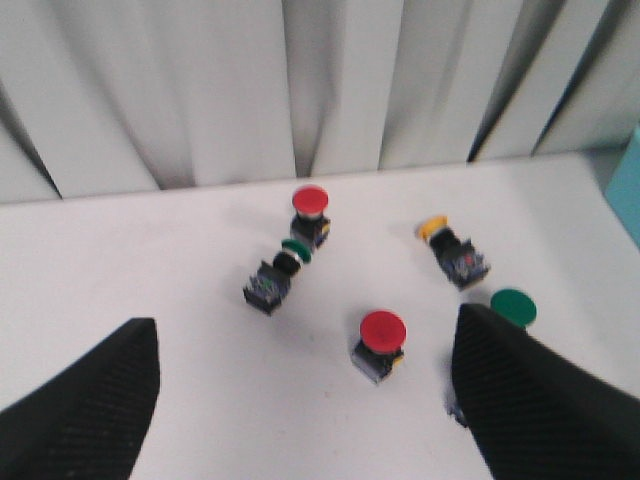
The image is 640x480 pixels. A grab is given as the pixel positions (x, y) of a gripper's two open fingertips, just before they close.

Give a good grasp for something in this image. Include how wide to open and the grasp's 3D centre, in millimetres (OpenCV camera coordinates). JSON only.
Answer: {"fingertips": [[255, 269], [301, 294]], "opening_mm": 60, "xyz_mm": [-45, 68, 523]}

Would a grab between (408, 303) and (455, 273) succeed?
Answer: No

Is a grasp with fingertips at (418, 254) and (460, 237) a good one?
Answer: Yes

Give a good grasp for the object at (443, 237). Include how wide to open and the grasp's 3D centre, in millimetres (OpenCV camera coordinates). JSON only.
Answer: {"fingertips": [[422, 271], [472, 240]], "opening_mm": 75, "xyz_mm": [142, 42, 544]}

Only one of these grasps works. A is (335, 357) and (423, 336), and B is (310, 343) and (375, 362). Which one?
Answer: A

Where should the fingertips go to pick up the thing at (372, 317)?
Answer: [[347, 337], [413, 354]]

